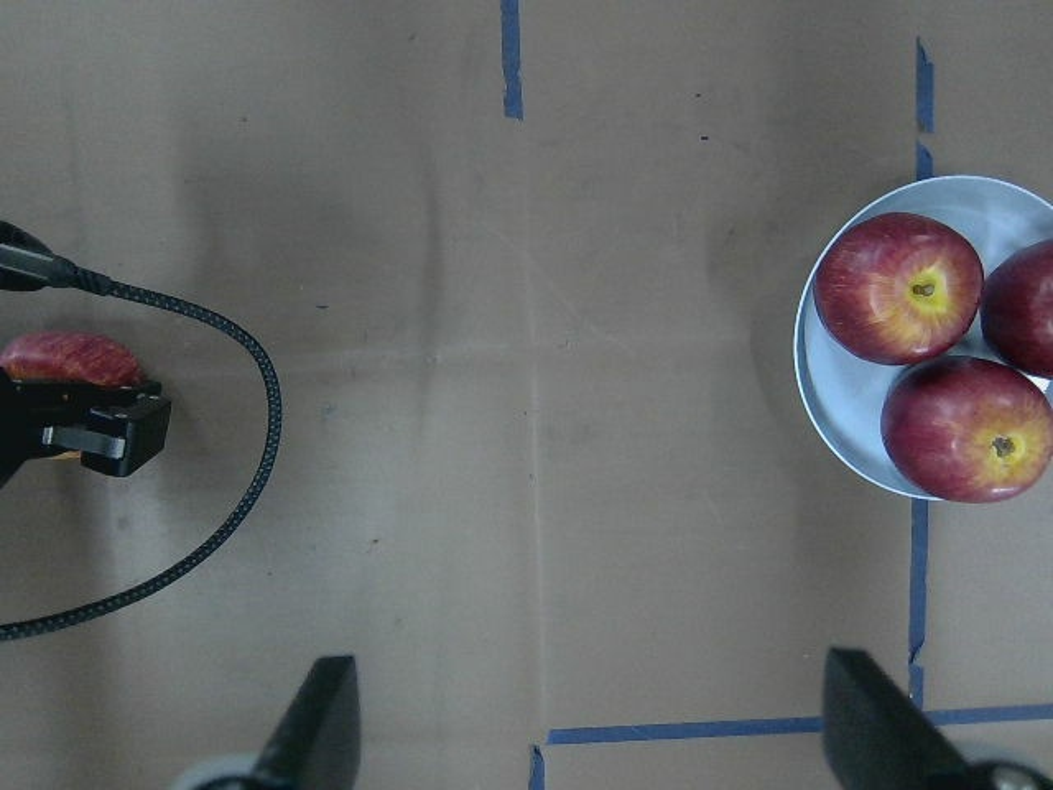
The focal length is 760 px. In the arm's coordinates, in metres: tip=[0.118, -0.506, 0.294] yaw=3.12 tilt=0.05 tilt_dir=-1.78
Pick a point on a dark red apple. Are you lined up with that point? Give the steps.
Dark red apple: pixel (1017, 288)
Going straight down, the gripper lands at: (548, 472)
Error right in the picture ≈ 0.245 m
Error up in the picture ≈ 0.099 m
Picture right, in the arm's axes = (cos(yaw), sin(yaw)) = (cos(3.12), sin(3.12)) = (-1.000, 0.022)
Picture up, in the arm's axes = (-sin(yaw), cos(yaw)) = (-0.022, -1.000)
Move = error right × picture right + error up × picture up = 0.245 × (-1.000, 0.022) + 0.099 × (-0.022, -1.000) = (-0.247, -0.094) m
Goal = tip + move = (0.118, -0.506) + (-0.247, -0.094) = (-0.129, -0.600) m
Length of the move = √((-0.247)² + (-0.094)²) = 0.264 m
Lined up (within 0.02 m)? 0.264 ≥ 0.02, so no
